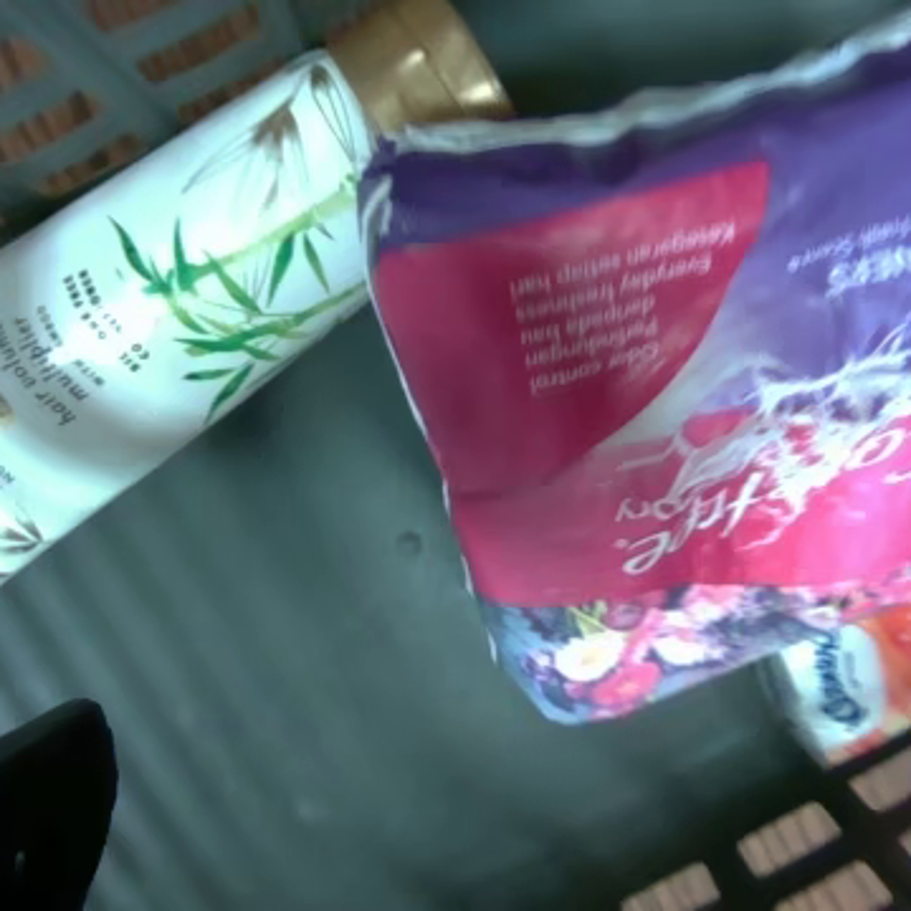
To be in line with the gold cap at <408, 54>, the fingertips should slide 2.2 centimeters to the left.
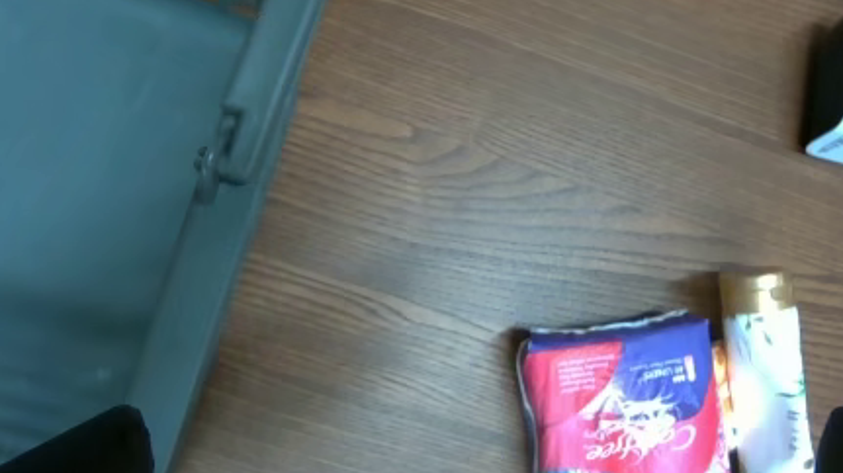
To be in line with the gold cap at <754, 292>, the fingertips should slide 19.6 centimeters to the right.
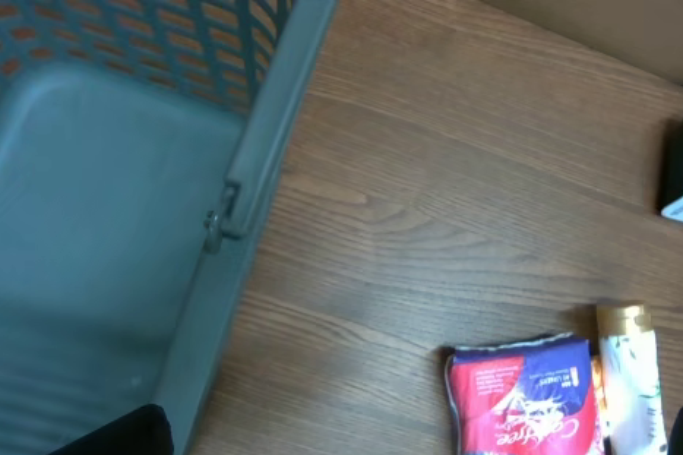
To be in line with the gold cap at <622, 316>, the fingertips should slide 19.6 centimeters to the right.
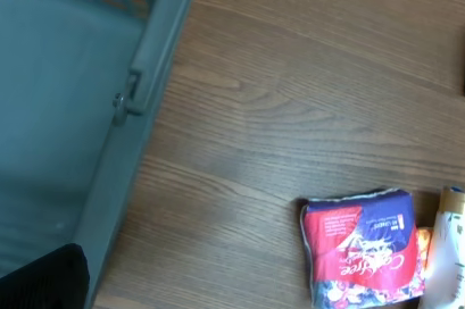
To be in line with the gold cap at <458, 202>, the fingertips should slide 21.7 centimeters to the right.
